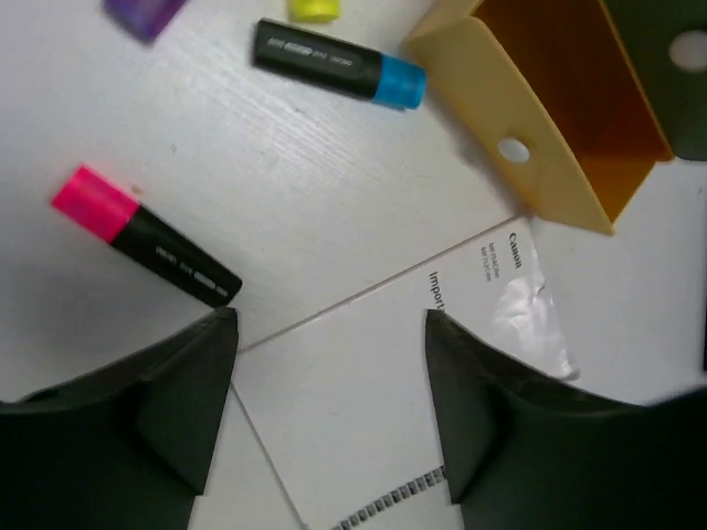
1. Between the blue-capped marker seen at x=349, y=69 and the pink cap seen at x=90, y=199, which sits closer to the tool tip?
The pink cap.
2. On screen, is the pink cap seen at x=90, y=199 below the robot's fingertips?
No.
